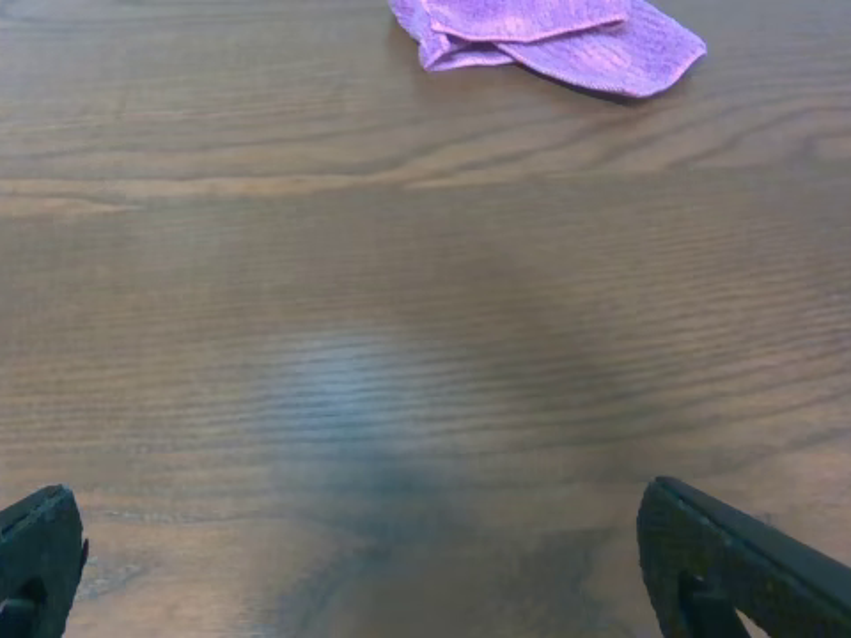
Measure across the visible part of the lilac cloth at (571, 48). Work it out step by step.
Real size ~ 17.5 cm
Edges: (419, 48), (704, 48)
Size in the image = 704 - 419 = 285 px
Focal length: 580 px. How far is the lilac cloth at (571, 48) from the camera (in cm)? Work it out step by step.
Distance = focal length * real size / size in the image = 580 * 17.5 / 285 = 35.6 cm
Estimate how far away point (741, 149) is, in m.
0.31
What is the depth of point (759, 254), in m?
0.27
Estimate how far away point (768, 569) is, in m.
0.07
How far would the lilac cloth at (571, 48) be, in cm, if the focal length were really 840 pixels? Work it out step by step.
Distance = focal length * real size / size in the image = 840 * 17.5 / 285 = 51.6 cm
